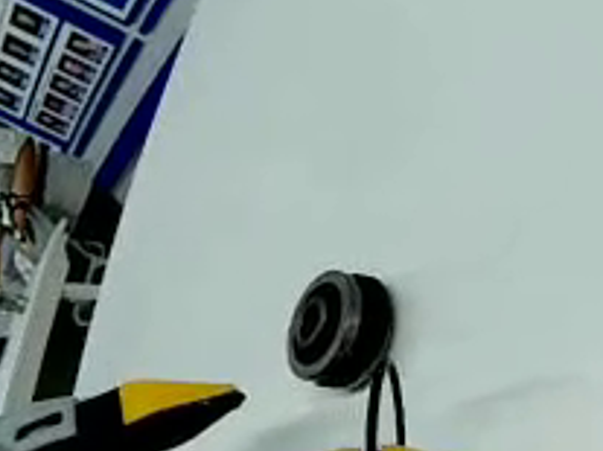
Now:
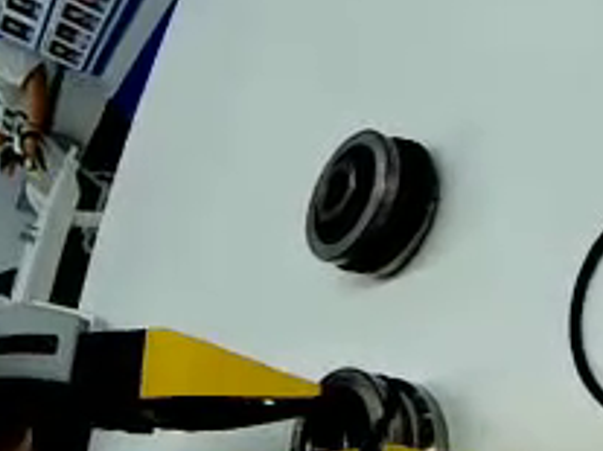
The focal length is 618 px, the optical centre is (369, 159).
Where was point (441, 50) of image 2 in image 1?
[399, 195]
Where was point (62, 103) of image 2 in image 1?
[51, 176]
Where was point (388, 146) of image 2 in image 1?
[351, 286]
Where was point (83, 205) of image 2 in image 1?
[72, 277]
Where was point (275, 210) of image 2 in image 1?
[262, 320]
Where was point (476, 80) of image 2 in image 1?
[425, 227]
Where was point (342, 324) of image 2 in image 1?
[320, 422]
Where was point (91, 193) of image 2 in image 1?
[80, 265]
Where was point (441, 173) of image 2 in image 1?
[398, 306]
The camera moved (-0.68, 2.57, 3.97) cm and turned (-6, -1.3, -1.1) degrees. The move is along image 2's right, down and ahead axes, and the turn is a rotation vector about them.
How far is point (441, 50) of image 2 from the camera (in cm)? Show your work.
Same point in image 1: (399, 195)
Lens distortion: small
Corrected for the turn = (399, 195) rotated by (6, 1.3, 1.1) degrees = (413, 131)
Shift in y = 131 - 50 = 81 px
Pixels from centre = 131 - 159 = -28 px
Depth = (focal length * move down - pixels from centre * move ahead) / shift = (618 * 2.57 - (-28) * 3.97) / 81 = (1588.26 - (-111.16)) / 81 = 1699.42 / 81 = 21.0 cm
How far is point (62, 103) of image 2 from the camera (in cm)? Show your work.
Same point in image 1: (51, 176)
Lens distortion: too large to triangulate
Depth by eye ~ 218.8 cm
